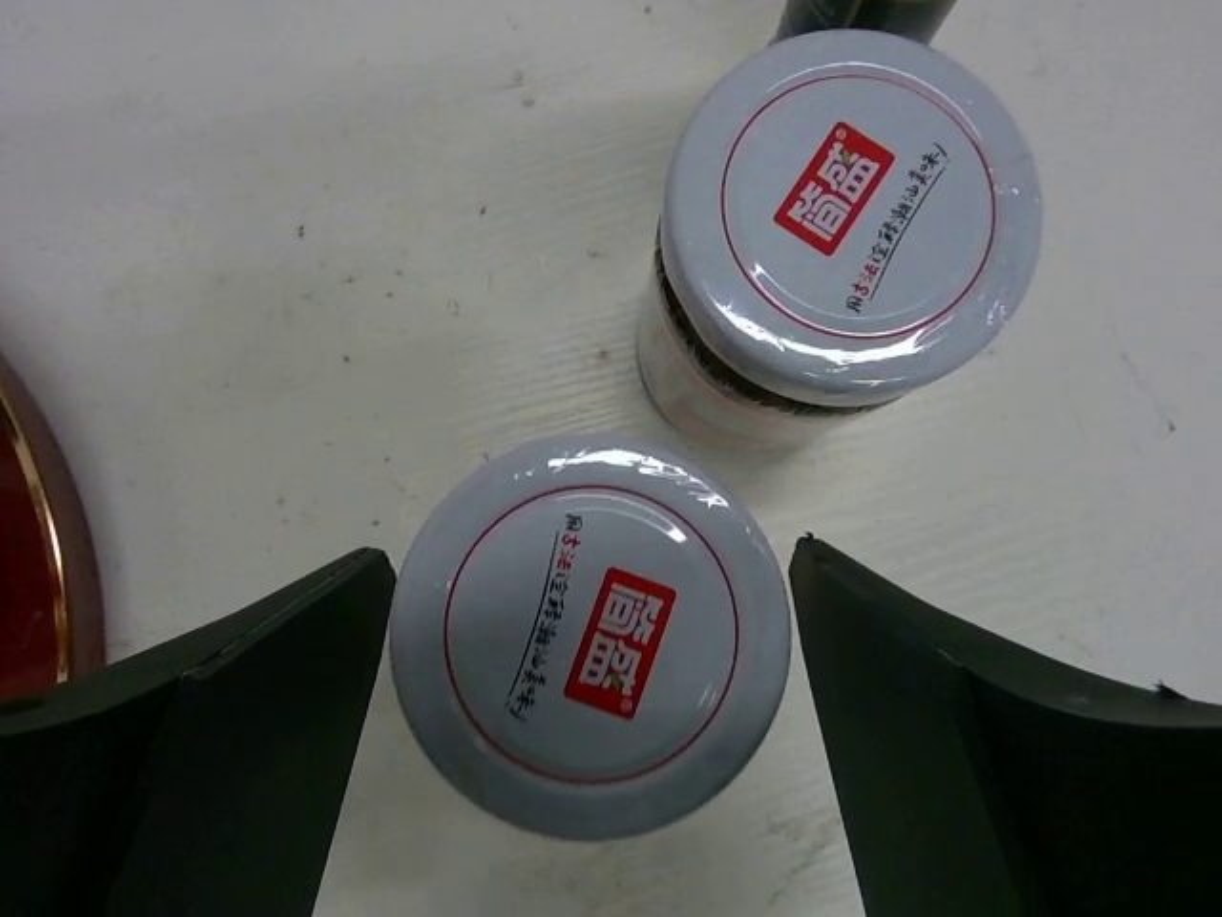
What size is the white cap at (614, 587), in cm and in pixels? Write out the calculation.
Physical span ≈ 5.9 cm
Edges: (500, 816), (679, 459)
Span in pixels = √((679 - 500)² + (816 - 459)²) = 399 px
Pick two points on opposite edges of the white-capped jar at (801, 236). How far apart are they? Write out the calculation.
Physical span ≈ 6.0 cm
Edges: (663, 209), (1028, 282)
Span in pixels = √((1028 - 663)² + (282 - 209)²) = 372 px
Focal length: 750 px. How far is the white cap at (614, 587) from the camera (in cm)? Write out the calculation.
Depth = focal length · physical span / span in pixels = 750 · 5.9 / 399 = 11.1 cm
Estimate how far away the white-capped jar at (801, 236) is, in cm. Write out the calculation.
Depth = focal length · physical span / span in pixels = 750 · 6.0 / 372 = 12.1 cm
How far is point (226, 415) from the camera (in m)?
0.21
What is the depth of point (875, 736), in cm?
10.3
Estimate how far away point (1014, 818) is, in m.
0.07
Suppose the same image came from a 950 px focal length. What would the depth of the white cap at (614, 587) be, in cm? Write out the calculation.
Depth = focal length · physical span / span in pixels = 950 · 5.9 / 399 = 14.0 cm
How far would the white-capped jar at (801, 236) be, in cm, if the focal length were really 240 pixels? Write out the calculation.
Depth = focal length · physical span / span in pixels = 240 · 6.0 / 372 = 3.9 cm
